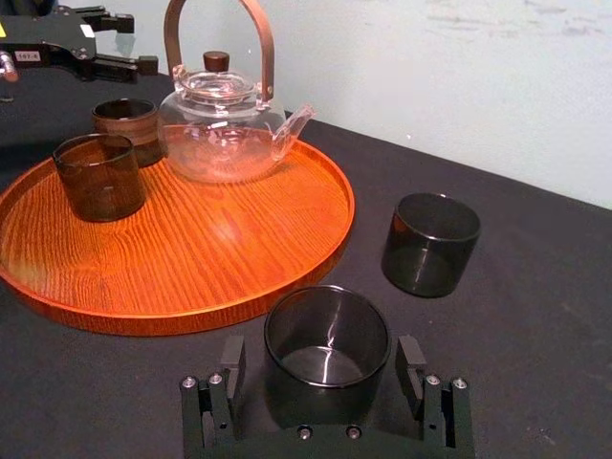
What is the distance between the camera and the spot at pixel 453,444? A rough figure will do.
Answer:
14 centimetres
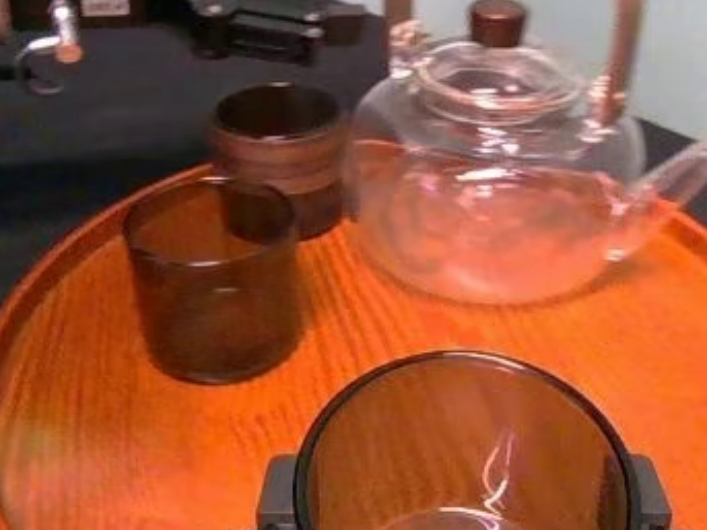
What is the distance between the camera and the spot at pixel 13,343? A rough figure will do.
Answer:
36 centimetres
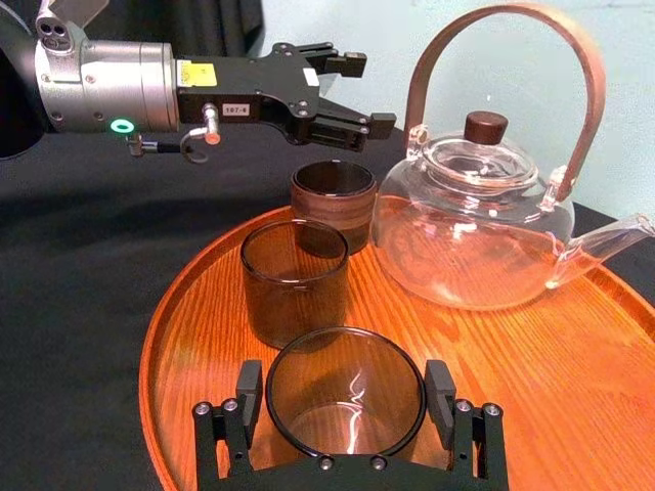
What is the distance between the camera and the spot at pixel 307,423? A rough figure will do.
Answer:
20 centimetres
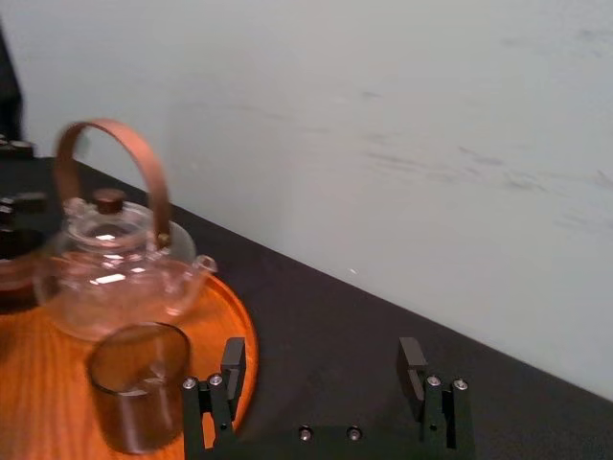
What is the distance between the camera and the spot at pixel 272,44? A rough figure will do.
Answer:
45 centimetres
